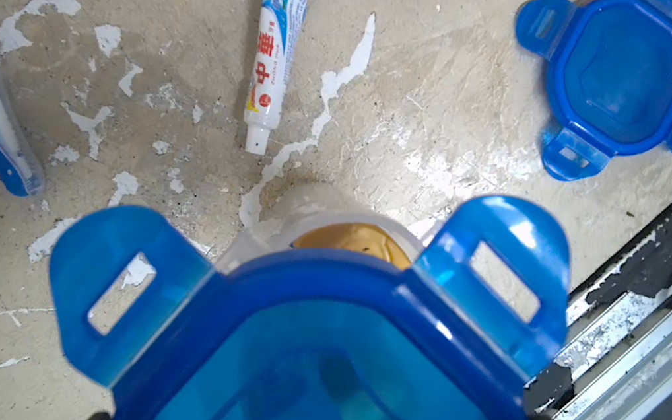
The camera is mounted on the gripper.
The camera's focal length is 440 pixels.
i need the depth for the toothpaste tube located at x=278, y=53
Tell me briefly.
The range from the camera to the toothpaste tube located at x=278, y=53 is 22.5 cm.

Camera distance of the spot at x=446, y=104? Tell me briefly.
The z-distance from the camera to the spot at x=446, y=104 is 25.8 cm.

Can you tell how far the spot at x=273, y=222 is from the camera? Tell me briefly.
Seen from the camera, the spot at x=273, y=222 lies at a depth of 24.0 cm.

Is the camera more than 13 cm away from the spot at x=131, y=107? Return a boolean.
True

